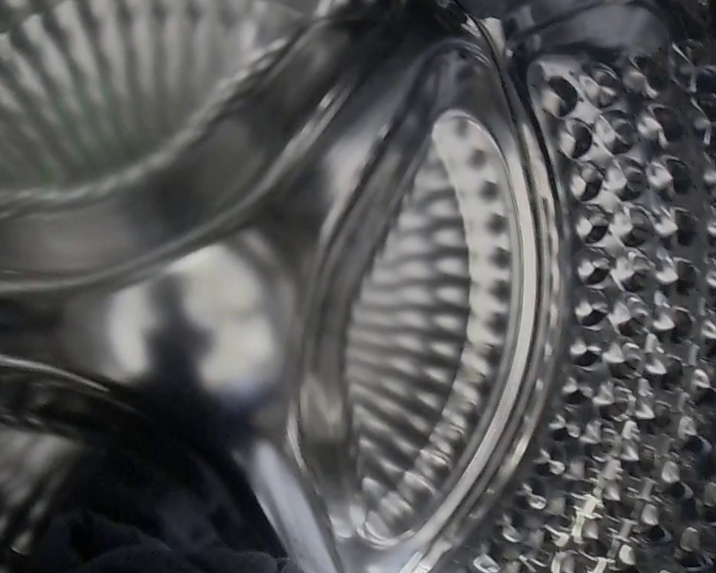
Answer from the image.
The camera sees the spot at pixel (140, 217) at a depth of 14.6 cm.
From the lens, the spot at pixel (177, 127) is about 15.9 cm away.
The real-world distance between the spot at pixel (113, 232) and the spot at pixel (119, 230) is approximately 0.3 cm.
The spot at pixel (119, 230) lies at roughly 14.3 cm from the camera.
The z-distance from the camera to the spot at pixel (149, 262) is 14.4 cm.
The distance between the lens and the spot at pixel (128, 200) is 14.5 cm.
